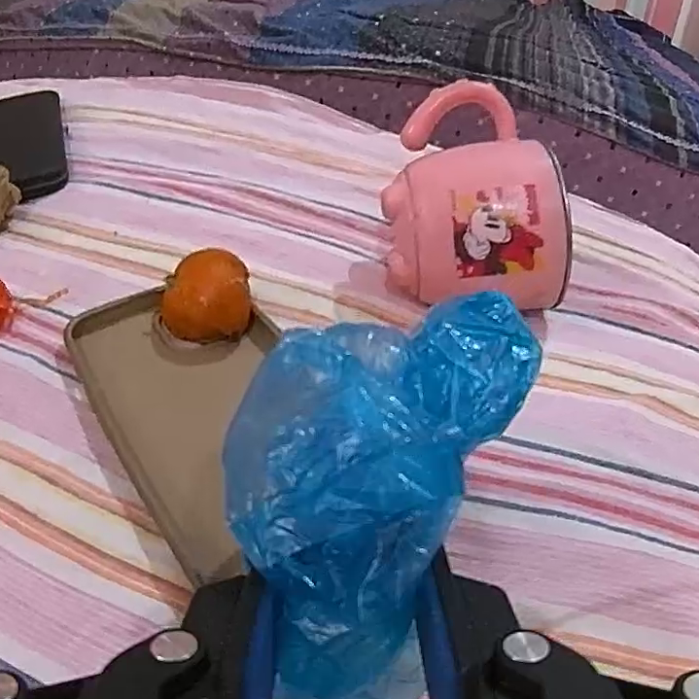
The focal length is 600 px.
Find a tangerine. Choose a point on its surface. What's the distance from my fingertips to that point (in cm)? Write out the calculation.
Where the fingertips would meet: pixel (351, 542), depth ≈ 12.9 cm
Tangerine: pixel (204, 296), depth ≈ 21.5 cm
Ahead = object depth − fingertip depth = 21.5 − 12.9 = 8.6 cm
Right of the fingertips ≈ -5.3 cm
Down from the fingertips ≈ -6.6 cm
Total distance = √(ahead² + right² + down²) = √(8.6² + (-5.3)² + (-6.6)²) = 12.1 cm
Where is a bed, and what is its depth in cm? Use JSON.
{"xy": [344, 22], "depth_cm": 79.6}
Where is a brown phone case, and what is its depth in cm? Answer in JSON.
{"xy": [170, 420], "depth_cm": 19.6}
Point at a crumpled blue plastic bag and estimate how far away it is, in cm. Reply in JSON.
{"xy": [365, 459], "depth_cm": 9.1}
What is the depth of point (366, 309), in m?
0.26
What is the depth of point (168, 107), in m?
0.38
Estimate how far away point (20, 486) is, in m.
0.17
